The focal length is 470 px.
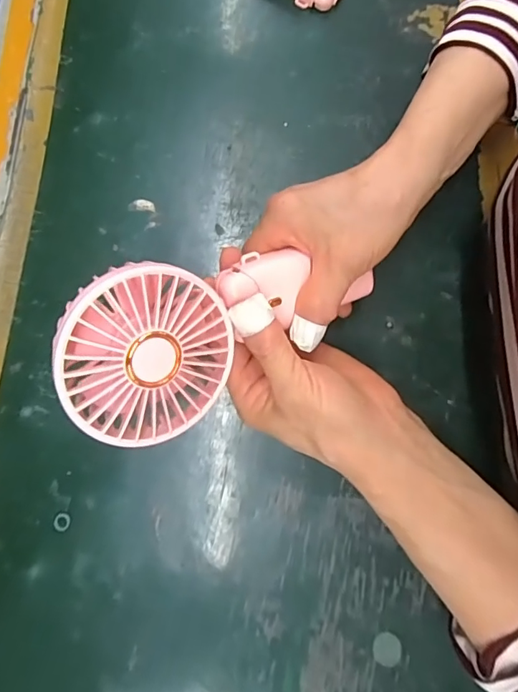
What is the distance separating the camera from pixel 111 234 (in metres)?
0.33

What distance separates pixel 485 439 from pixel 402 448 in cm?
11.2

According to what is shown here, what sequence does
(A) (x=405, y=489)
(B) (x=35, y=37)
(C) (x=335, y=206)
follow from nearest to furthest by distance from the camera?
(C) (x=335, y=206)
(A) (x=405, y=489)
(B) (x=35, y=37)

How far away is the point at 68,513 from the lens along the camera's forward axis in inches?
12.75

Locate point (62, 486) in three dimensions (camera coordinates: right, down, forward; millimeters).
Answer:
(-125, 81, 322)

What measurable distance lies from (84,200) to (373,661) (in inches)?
13.56

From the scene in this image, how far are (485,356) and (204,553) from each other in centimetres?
21.9

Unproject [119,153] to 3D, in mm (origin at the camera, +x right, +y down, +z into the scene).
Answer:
(-107, -148, 327)

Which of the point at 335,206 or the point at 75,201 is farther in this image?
the point at 75,201

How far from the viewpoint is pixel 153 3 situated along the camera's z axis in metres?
0.33

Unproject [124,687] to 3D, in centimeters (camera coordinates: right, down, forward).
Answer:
(-8.0, 18.6, 32.8)

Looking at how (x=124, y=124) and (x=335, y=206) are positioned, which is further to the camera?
(x=124, y=124)

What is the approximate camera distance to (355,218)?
23.3cm

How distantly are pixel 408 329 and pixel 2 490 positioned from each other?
0.28 metres

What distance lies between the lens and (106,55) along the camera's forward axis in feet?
1.07

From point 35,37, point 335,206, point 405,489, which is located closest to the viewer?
point 335,206

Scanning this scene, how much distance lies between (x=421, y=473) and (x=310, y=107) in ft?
0.86

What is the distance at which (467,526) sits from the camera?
26.7 centimetres

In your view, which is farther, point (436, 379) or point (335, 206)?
point (436, 379)

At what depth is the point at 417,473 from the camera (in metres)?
0.26

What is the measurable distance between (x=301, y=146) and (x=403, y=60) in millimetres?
118

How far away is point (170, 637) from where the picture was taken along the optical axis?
1.076ft

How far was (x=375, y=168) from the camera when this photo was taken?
23.2 centimetres
